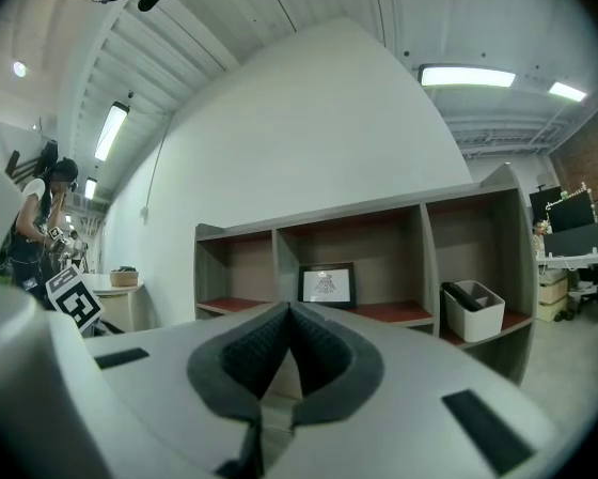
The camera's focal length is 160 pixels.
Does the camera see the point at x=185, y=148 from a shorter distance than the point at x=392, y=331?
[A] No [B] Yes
A
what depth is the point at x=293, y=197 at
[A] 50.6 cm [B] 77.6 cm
A
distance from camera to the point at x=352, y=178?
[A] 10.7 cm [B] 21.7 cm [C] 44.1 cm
C
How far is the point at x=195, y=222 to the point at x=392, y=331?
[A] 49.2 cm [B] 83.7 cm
B
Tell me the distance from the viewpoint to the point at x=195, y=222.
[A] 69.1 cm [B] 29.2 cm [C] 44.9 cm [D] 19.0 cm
A
